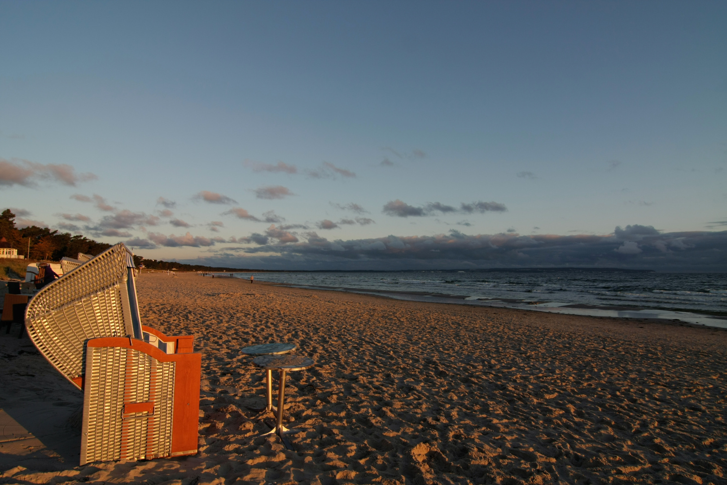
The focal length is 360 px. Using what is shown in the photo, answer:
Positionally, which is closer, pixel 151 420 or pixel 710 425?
pixel 151 420

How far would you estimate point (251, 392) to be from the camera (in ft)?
15.3

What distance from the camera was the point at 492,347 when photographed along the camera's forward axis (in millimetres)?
8328

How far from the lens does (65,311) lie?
271 cm

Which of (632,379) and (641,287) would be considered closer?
(632,379)

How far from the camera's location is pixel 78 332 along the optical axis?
2.73 meters

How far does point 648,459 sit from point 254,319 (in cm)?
965

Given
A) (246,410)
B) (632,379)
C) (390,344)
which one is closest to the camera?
(246,410)

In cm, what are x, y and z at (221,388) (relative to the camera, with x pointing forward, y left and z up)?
(476, 187, -193)

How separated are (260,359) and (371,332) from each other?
21.0 ft

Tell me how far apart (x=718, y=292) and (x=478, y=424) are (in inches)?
1752

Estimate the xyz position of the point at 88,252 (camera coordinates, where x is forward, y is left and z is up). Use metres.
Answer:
(66.75, 51.10, -1.79)

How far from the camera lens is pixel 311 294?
84.3 ft

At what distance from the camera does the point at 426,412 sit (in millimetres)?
4281

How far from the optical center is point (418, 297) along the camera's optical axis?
25.9 m

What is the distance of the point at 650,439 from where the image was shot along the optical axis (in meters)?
3.88

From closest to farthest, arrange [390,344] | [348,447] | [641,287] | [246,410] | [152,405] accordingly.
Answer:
[152,405]
[348,447]
[246,410]
[390,344]
[641,287]

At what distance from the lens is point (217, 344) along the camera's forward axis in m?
7.32

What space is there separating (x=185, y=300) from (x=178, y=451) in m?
14.8

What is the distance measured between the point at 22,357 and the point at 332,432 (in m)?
5.13

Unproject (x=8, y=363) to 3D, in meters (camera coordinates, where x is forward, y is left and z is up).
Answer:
(5.04, 4.98, -1.70)

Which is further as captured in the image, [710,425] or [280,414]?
[710,425]

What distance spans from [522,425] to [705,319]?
19.2m
